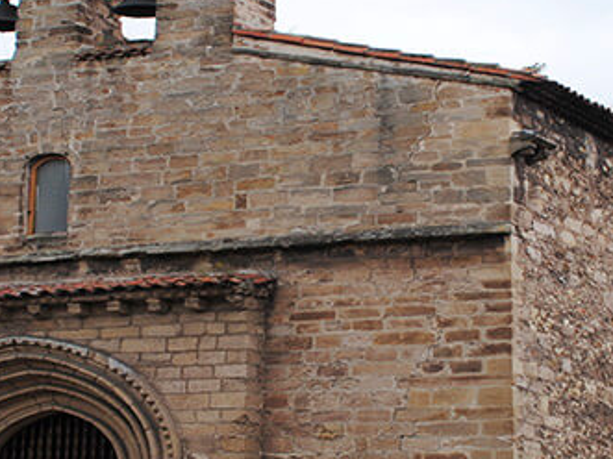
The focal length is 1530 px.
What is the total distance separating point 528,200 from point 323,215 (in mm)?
1838

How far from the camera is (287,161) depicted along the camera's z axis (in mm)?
14026

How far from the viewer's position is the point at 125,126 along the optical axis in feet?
48.9

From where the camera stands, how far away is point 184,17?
14854 millimetres

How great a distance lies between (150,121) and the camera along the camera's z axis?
14800mm

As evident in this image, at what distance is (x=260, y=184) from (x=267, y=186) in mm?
81

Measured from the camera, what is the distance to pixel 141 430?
13.9 metres

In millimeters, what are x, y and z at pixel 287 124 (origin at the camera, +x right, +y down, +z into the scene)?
(-171, -968, 14125)

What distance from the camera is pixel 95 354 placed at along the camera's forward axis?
1406 centimetres

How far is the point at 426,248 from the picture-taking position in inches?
526

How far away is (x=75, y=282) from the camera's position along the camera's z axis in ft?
47.6

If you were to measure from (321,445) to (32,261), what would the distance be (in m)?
3.52

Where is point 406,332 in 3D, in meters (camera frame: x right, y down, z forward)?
(0.86, 0.89, 13.26)

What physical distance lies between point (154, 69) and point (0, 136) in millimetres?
1810

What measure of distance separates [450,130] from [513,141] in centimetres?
59

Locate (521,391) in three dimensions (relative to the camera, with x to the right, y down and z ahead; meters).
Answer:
(1.81, 1.37, 12.97)

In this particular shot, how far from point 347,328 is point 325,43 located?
106 inches

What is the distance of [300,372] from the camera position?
1357 centimetres
